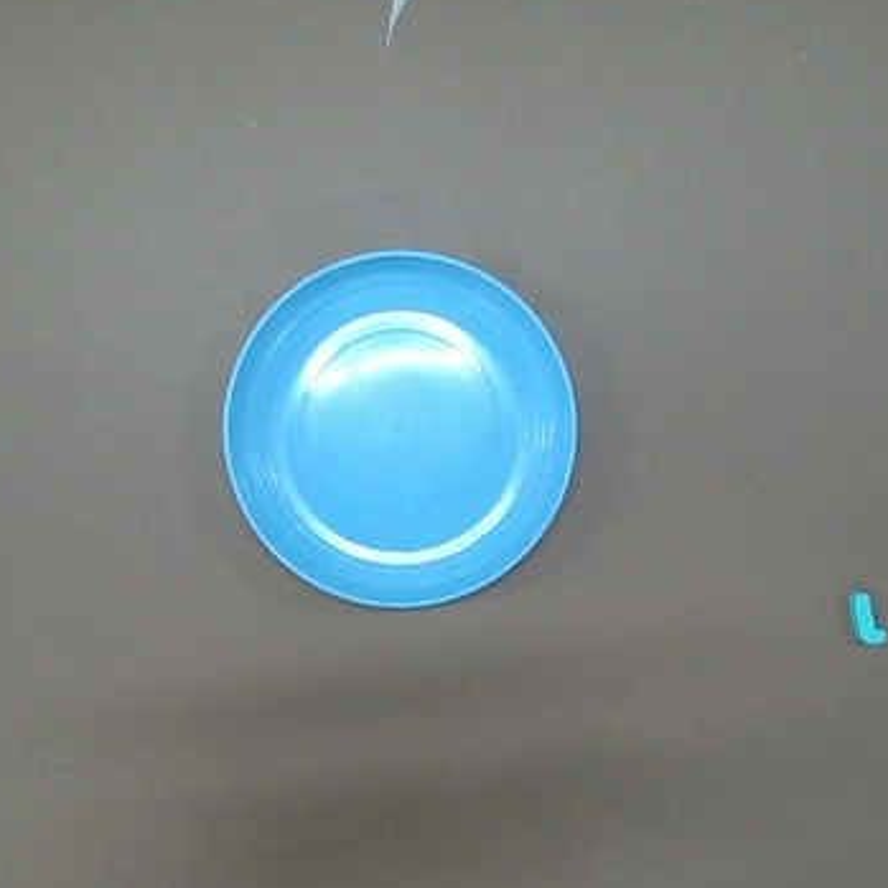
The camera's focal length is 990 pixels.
For my lab report, what is the width of the blue plate? (Unit: centimeters)
Answer:
19.6
camera to the blue plate distance pls
(Unit: centimeters)
Answer:
56.4
